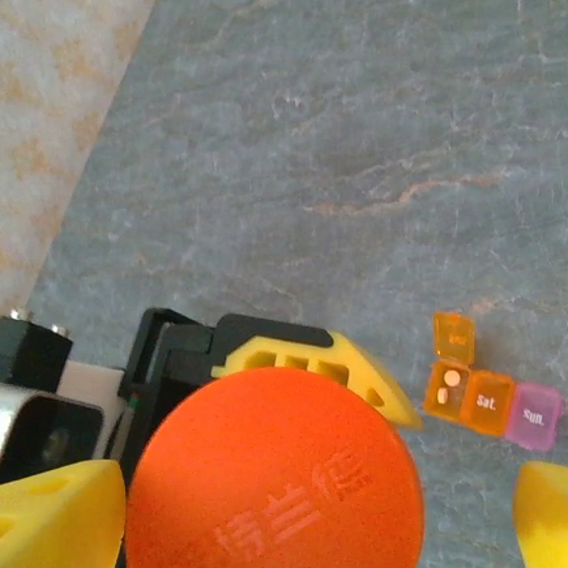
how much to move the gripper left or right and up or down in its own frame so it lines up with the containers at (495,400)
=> 0.116 metres right, 0.138 metres down
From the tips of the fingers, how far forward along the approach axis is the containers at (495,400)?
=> 0.203 metres
